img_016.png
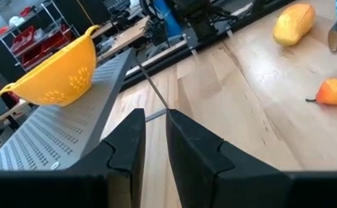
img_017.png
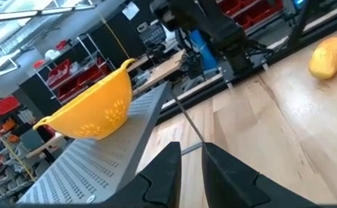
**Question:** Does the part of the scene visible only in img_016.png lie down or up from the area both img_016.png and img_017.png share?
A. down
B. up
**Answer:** A. down

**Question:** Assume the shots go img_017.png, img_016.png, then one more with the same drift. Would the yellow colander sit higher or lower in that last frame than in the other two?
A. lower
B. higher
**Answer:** B. higher

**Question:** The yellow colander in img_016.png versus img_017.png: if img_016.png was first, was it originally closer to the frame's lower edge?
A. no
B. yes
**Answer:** A. no

